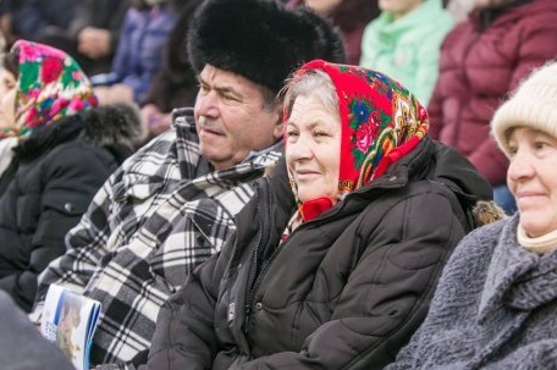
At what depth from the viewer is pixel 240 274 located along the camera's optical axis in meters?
3.44

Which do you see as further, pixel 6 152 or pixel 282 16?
pixel 6 152

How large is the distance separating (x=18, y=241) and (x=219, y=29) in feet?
4.30

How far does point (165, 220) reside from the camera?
4.12 metres

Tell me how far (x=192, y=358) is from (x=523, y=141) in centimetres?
116

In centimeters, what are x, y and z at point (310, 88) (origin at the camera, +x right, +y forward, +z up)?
(9, 350, 26)

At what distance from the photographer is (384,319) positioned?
10.1 ft

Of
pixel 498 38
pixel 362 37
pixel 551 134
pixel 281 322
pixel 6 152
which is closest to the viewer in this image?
pixel 551 134

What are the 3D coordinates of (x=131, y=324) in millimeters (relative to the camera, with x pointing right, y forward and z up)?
(-457, 4023, -433)

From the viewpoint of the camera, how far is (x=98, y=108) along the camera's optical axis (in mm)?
5114

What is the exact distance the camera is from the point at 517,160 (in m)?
2.81

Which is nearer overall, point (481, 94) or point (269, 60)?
point (269, 60)

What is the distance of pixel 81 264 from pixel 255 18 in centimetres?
104

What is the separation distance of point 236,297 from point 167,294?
2.05 feet

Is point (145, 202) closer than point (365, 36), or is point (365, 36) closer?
point (145, 202)

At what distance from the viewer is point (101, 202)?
4.51 m

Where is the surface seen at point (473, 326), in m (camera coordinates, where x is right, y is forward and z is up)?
(0.43, 2.83, -0.31)

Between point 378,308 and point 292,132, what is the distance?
2.10ft

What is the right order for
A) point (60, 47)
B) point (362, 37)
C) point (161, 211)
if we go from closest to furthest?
point (161, 211) < point (362, 37) < point (60, 47)

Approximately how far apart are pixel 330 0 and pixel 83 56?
2285mm

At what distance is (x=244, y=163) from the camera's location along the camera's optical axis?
4.05 meters

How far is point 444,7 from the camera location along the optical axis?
767cm

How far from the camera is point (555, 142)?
275 cm
